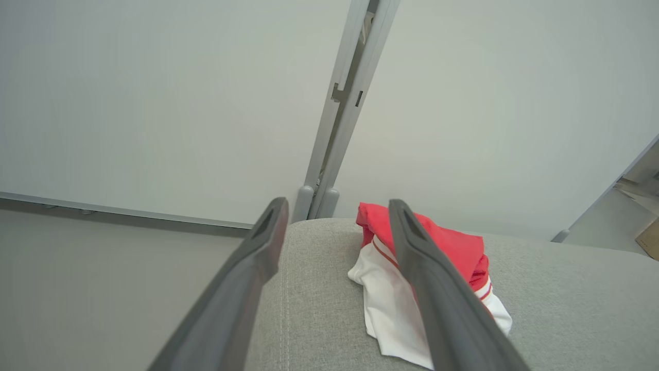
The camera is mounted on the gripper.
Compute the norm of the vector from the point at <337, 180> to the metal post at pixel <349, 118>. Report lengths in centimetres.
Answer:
Roughly 16.3 cm.
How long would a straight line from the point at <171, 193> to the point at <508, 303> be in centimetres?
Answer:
Roughly 72.2 cm.
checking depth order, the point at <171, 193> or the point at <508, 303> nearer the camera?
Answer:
The point at <508, 303>.
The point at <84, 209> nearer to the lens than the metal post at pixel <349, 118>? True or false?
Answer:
False.
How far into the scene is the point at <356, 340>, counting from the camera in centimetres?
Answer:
Roughly 24.4 cm.
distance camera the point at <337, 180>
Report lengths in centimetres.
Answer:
Roughly 66.5 cm.
